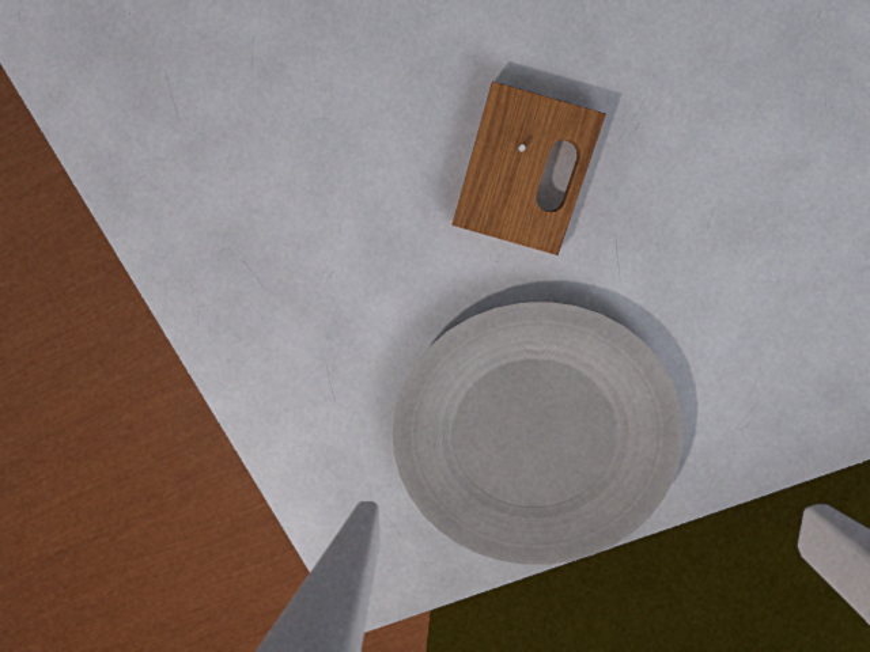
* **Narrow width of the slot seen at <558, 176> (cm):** 2.3 cm
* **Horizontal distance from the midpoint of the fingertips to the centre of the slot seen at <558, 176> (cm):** 9.1 cm
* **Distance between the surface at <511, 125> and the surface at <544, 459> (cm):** 27.8 cm
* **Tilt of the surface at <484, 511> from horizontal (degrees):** 17 deg
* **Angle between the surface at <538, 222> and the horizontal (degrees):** 0 deg
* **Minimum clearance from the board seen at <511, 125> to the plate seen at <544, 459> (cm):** 3.7 cm
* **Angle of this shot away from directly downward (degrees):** 15 deg
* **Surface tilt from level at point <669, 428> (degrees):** 12 deg
